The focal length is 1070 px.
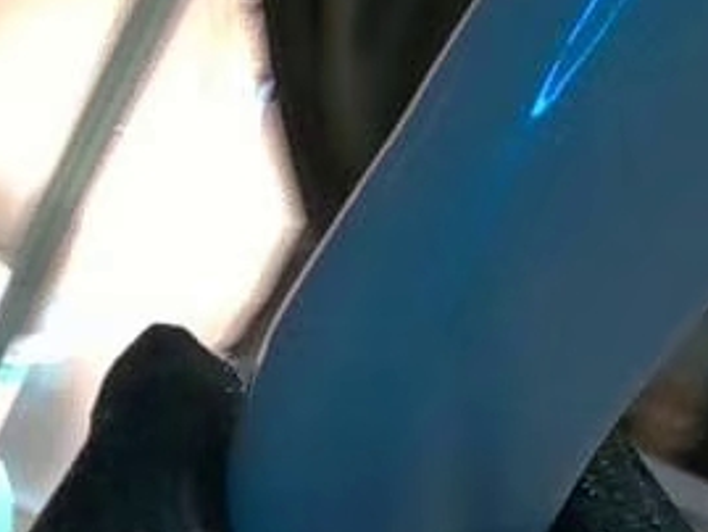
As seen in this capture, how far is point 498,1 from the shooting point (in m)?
0.071

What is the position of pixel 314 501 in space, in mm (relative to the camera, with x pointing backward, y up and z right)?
(-67, -15, -3)

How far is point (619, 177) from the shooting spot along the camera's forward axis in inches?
2.62

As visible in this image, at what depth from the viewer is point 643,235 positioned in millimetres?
67

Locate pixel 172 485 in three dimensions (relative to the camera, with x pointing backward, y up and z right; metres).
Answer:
(-0.068, -0.014, -0.012)

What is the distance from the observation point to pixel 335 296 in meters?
0.069

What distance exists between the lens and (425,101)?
73mm

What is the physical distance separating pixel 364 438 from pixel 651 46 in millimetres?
29

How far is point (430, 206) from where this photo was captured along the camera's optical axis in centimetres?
6.7

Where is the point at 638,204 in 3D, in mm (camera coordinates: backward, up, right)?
(-67, 4, 17)

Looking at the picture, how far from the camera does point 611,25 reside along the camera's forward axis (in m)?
0.066

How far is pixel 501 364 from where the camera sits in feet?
0.216

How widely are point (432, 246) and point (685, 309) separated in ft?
0.055

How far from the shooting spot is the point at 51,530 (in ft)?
0.214
